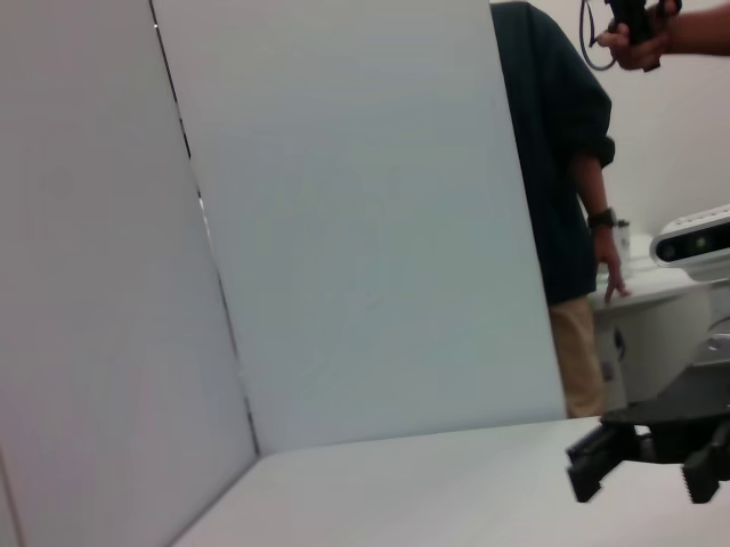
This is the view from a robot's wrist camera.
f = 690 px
point (75, 411) z-depth (cm) = 60.6
point (169, 305) z-depth (cm) = 76.8
point (66, 19) z-depth (cm) = 69.1
point (323, 327) z-depth (cm) = 87.7
point (653, 356) z-depth (cm) = 143.9
